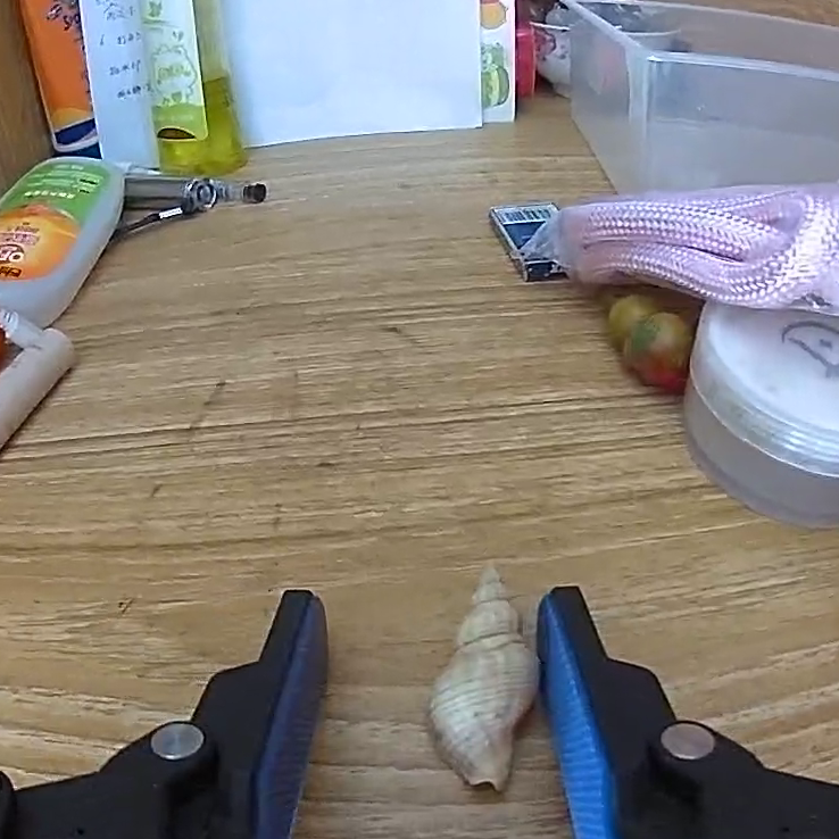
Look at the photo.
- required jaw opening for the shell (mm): 16
